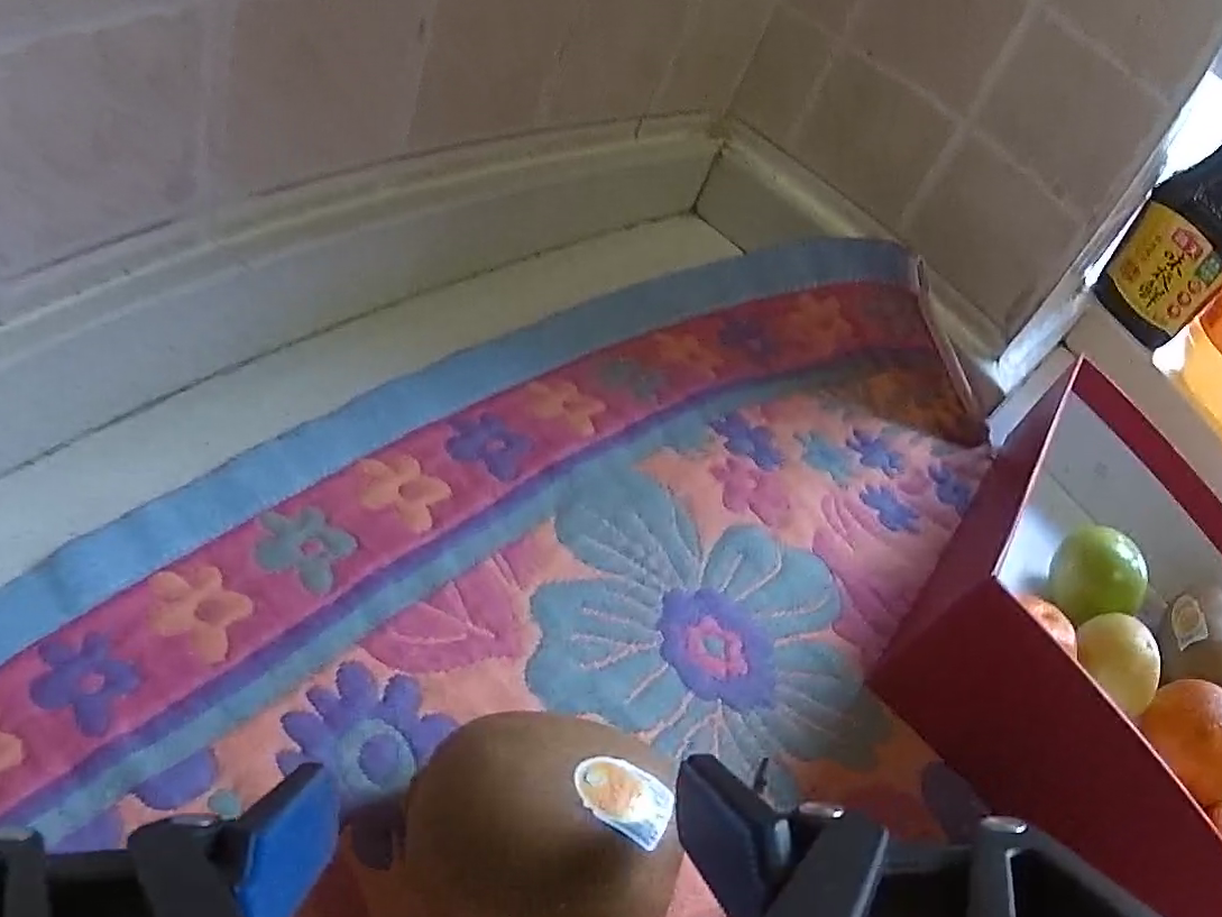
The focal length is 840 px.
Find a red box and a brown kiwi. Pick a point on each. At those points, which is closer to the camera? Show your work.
Red box: at (982, 682), depth ≈ 23.5 cm
Brown kiwi: at (507, 855), depth ≈ 16.5 cm
Comparison: 16.5 < 23.5
Closer to the camera: brown kiwi
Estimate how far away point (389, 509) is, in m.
0.258
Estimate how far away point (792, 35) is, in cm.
34.0
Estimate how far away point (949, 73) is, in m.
0.296
